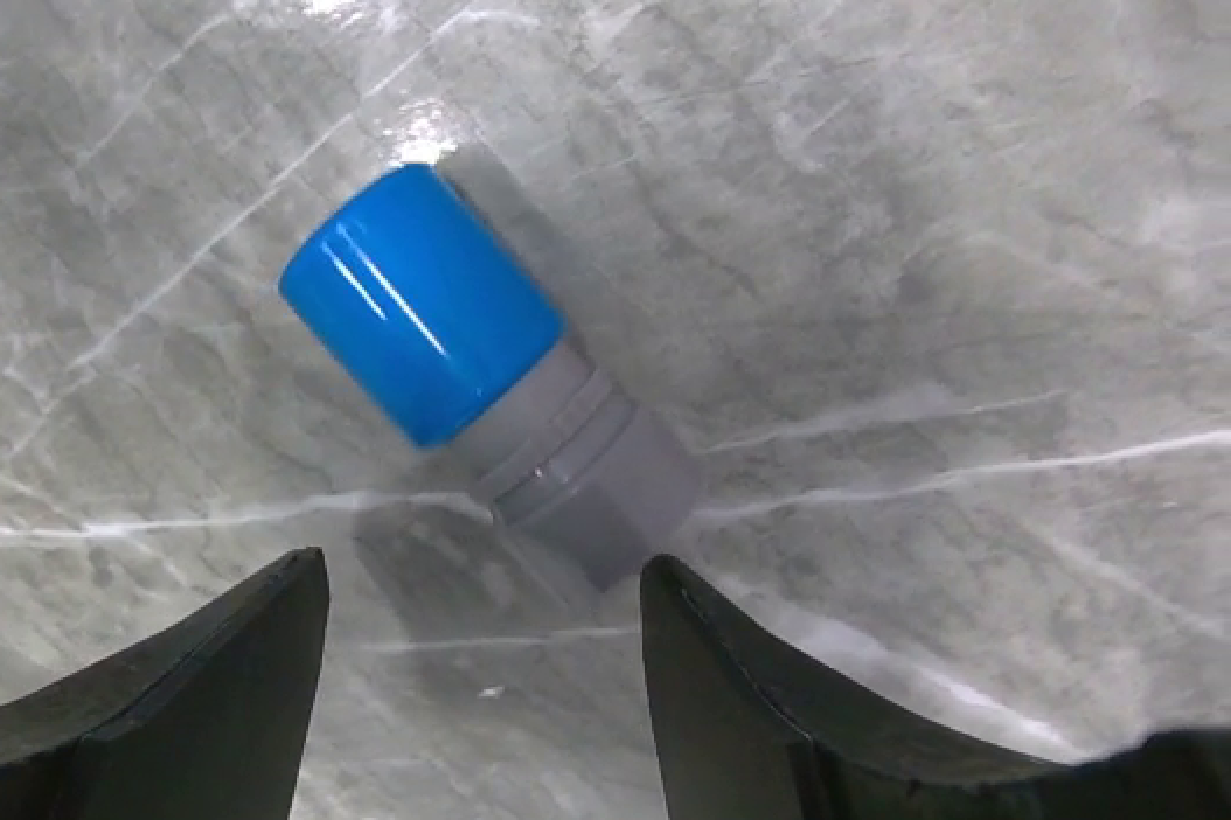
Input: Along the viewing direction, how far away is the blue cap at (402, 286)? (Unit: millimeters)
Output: About 114 millimeters from the camera.
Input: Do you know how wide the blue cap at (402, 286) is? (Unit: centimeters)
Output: Maybe 3.0 centimeters.
